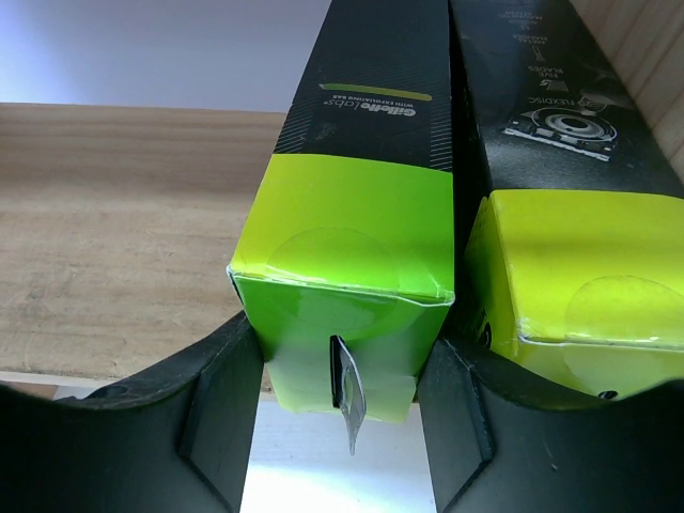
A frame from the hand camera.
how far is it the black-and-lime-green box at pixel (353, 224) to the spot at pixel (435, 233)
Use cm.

2.0 centimeters

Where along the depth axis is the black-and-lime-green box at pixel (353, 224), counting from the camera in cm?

10.1 centimeters

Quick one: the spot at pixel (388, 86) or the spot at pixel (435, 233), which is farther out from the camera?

the spot at pixel (388, 86)

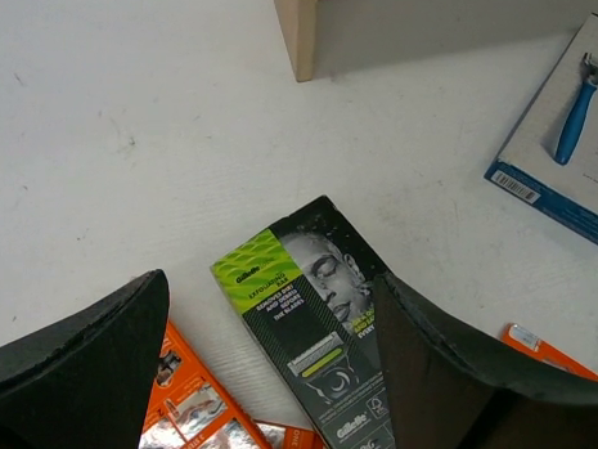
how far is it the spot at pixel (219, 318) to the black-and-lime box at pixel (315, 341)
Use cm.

9.9 centimeters

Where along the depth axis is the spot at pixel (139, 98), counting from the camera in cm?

45.4 centimeters

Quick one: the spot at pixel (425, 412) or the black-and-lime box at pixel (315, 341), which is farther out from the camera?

the black-and-lime box at pixel (315, 341)

